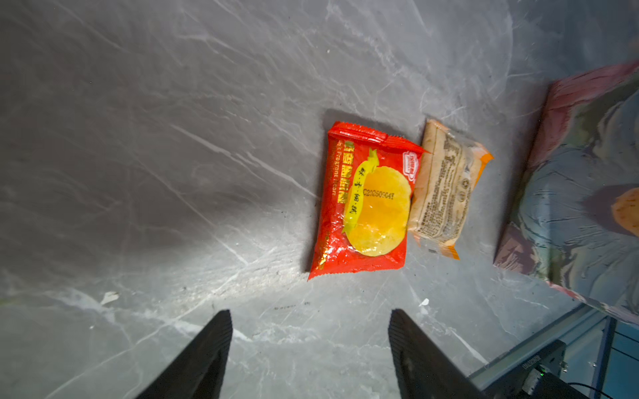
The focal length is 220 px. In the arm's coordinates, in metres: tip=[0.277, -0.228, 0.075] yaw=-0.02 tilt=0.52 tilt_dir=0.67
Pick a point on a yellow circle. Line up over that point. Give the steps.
Yellow circle: pixel (378, 233)
Where the gripper would land: (271, 262)
Error right in the picture ≈ 0.074 m
Error up in the picture ≈ 0.014 m
Picture right, in the arm's axes = (cos(yaw), sin(yaw)) = (cos(-0.02), sin(-0.02)) = (1.000, -0.020)
Picture up, in the arm's axes = (-sin(yaw), cos(yaw)) = (0.020, 1.000)
Move = error right × picture right + error up × picture up = 0.074 × (1.000, -0.020) + 0.014 × (0.020, 1.000) = (0.074, 0.013) m
New position = tip + move = (0.277, -0.228) + (0.074, 0.013) = (0.351, -0.215) m
Distance to move = √(0.074² + 0.013²) = 0.075 m
Lined up already (within 0.02 m)? 0.075 ≥ 0.02, so no
